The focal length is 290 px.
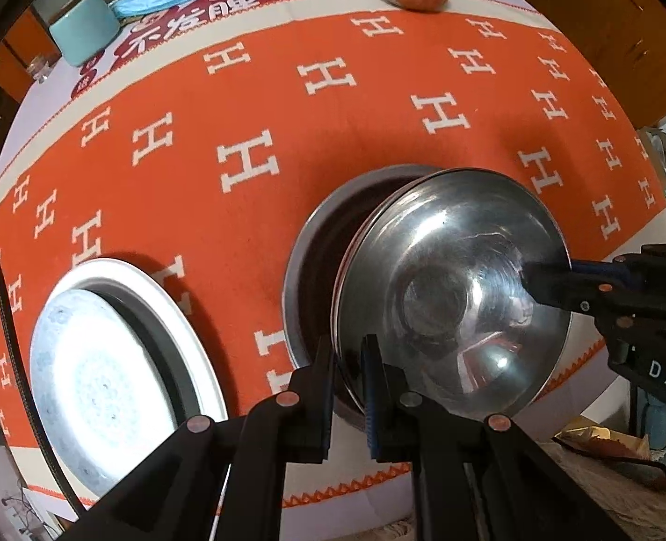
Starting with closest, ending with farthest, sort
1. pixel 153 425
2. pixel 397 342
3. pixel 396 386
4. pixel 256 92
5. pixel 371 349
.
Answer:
pixel 396 386
pixel 371 349
pixel 397 342
pixel 153 425
pixel 256 92

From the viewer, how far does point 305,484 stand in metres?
0.166

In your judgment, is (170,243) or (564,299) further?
(170,243)

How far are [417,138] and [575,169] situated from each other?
19.2 cm

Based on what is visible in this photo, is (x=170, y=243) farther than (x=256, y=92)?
No

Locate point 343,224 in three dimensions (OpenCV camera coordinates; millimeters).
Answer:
(6, -24, 148)

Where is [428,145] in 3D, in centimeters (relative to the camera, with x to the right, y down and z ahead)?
(7.7, -10.3, 21.1)

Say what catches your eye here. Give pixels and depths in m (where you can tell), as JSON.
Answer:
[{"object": "pale teal pot", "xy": [82, 25]}, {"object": "white plate", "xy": [110, 366], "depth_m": 0.162}, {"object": "orange cloth", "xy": [261, 109], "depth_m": 0.215}, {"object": "shiny steel bowl", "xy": [457, 292], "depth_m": 0.141}, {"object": "broader white dish", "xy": [181, 328], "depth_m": 0.165}, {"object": "larger steel bowl", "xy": [307, 254], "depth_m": 0.141}]

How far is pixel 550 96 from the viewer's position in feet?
0.760

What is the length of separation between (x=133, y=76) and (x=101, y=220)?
7.97 inches

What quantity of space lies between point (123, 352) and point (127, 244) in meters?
0.088

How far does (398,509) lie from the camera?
0.529ft

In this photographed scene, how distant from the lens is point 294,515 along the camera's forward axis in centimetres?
16.0

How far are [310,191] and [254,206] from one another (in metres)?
0.042

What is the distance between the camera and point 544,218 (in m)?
0.114

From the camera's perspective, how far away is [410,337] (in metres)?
0.138

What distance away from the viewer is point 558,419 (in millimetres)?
171

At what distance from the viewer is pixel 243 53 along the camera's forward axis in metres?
0.231
